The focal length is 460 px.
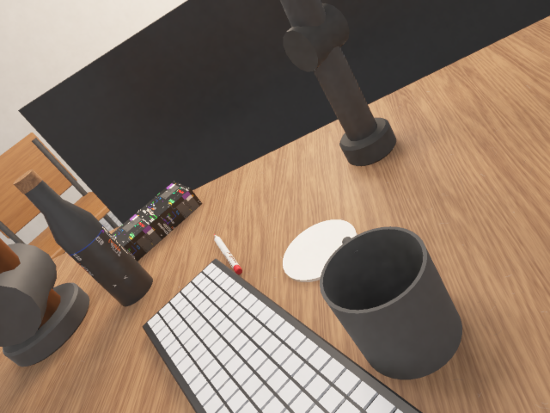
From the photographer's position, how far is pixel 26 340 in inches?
26.96

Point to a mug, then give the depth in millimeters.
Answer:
(400, 323), 324 millimeters

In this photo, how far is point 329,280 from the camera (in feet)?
1.241

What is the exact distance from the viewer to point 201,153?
3.910 ft

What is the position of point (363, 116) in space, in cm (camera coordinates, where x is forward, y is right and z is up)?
(60.5, 11.8, 11.9)

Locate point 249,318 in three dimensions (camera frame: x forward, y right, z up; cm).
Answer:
(48.8, -2.7, -12.0)

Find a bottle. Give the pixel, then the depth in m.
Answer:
(88, 242), 0.619 m

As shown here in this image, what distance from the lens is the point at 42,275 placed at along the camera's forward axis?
0.702 m

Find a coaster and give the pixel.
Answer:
(314,249)

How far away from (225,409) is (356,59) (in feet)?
2.772

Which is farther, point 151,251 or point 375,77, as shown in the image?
point 375,77

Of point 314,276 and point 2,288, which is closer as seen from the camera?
point 314,276

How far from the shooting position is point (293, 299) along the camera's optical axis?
1.644 feet

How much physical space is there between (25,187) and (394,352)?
49.1cm

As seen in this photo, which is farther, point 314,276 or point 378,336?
point 314,276

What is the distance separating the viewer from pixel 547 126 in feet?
1.645

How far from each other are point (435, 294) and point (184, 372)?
0.915 feet

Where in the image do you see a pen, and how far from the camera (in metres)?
[228,255], 0.624 metres

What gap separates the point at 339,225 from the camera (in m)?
0.553

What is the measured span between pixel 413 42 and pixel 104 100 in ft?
2.433

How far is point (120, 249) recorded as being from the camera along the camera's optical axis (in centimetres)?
65.9
